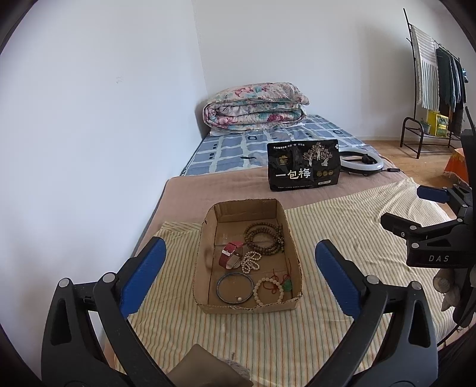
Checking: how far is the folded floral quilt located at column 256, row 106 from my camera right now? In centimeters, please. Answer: ~116.5 centimeters.
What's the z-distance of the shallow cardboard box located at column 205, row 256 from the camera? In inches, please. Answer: ~13.7 inches.
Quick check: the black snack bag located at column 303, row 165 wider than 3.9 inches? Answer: Yes.
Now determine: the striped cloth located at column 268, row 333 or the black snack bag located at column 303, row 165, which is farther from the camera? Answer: The black snack bag.
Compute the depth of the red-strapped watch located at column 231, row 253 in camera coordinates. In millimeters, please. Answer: ~323 millimeters.
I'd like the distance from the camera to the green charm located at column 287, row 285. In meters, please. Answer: ~0.294 meters.
